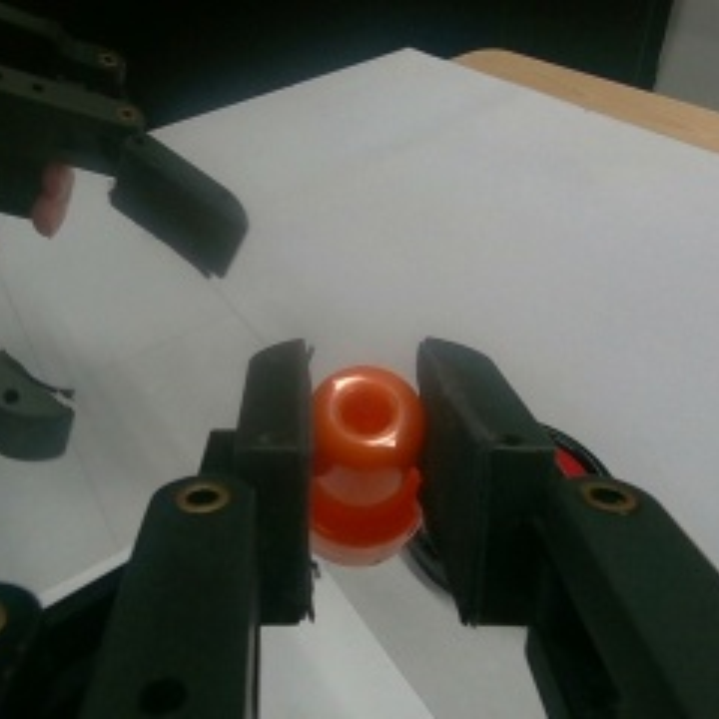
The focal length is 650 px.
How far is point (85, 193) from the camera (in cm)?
42.7
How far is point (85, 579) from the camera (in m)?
0.215
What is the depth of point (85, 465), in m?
0.253
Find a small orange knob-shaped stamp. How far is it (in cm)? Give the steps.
Position in the image: (366, 411)
Edges: (368, 366), (368, 561)
Span in pixels = 561 - 366 = 195 px
True span ≈ 3.0 cm
Depth = focal length · true span / span in pixels = 650 · 3.0 / 195 = 10.0 cm
